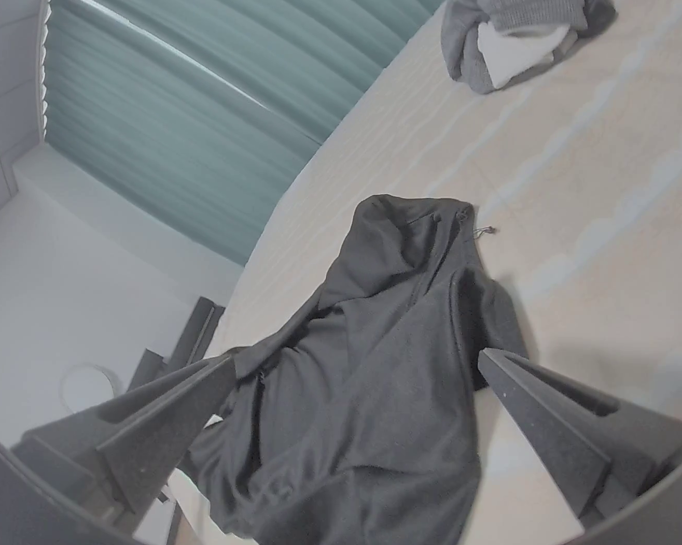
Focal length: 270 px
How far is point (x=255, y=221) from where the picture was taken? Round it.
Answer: 218 centimeters from the camera.
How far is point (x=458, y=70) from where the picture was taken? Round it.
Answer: 28 centimeters from the camera.
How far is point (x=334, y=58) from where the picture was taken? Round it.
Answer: 114 centimeters from the camera.
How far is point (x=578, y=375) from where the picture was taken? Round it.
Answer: 9 centimeters from the camera.
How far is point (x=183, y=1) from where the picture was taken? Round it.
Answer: 88 centimeters from the camera.
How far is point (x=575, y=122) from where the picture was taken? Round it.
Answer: 13 centimeters from the camera.
